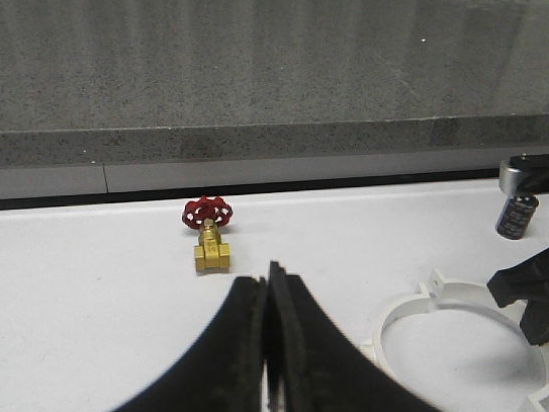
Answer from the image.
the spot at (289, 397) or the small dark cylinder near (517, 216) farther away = the small dark cylinder near (517, 216)
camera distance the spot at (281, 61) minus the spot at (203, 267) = 18.4 centimetres
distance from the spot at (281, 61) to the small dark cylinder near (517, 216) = 34.3 centimetres
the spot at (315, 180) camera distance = 59.8 centimetres
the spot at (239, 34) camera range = 73.1 centimetres
